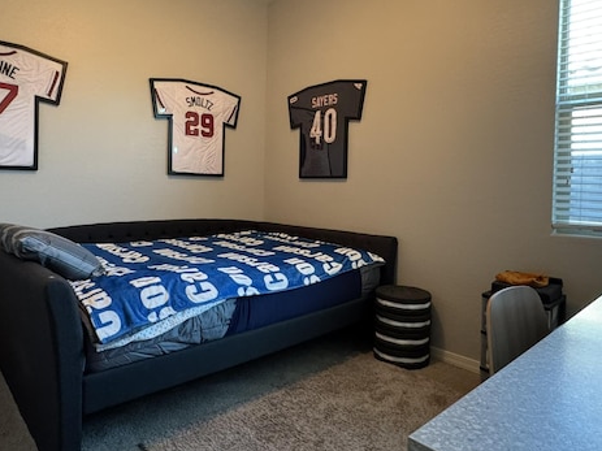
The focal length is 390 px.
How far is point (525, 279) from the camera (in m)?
2.057
